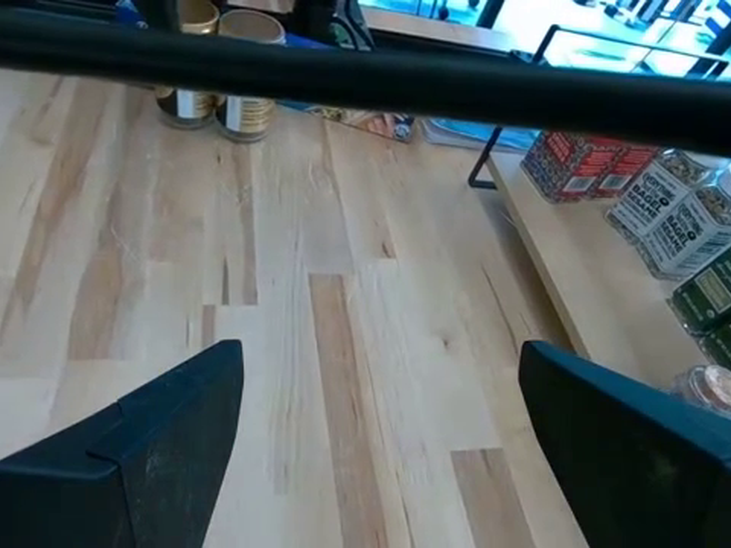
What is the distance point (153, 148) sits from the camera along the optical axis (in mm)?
469

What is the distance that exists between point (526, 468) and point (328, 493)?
15.2 cm

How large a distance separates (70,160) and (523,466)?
1.509 ft

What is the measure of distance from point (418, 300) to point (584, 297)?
0.142m

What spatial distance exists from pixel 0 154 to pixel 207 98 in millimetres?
191

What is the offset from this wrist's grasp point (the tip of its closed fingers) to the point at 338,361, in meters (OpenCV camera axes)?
(-0.025, 0.048, 0.269)

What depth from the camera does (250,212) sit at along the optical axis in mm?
451

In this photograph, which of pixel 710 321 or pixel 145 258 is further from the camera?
pixel 710 321

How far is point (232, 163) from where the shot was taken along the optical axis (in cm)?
48.5

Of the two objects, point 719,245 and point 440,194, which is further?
point 440,194

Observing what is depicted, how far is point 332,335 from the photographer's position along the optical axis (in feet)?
1.287

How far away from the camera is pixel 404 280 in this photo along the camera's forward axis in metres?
0.451

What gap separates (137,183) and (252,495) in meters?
0.291

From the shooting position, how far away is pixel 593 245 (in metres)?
0.483

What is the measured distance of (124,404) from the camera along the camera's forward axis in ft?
0.236

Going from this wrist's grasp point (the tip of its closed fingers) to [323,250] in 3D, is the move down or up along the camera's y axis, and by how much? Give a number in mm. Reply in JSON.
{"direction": "up", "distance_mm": 41}

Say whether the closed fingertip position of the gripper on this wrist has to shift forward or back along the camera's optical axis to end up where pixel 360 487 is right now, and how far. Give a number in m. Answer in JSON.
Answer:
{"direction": "forward", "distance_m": 0.215}

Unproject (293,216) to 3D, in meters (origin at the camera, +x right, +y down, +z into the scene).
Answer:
(-0.069, -0.054, 0.462)

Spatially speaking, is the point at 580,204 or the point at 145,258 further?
the point at 580,204

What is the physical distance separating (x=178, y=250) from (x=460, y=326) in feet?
0.818

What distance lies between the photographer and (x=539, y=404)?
0.322 ft

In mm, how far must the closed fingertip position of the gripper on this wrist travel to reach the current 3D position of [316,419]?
253

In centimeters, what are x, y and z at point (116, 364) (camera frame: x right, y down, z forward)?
(-17.2, 6.3, 32.9)

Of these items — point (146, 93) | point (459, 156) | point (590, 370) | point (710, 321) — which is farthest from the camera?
point (459, 156)

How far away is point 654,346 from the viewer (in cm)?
41.9

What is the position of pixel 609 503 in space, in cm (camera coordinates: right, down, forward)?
(3.8, 3.6, 7.8)

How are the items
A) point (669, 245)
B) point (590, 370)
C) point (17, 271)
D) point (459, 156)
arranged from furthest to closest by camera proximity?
point (459, 156), point (669, 245), point (17, 271), point (590, 370)
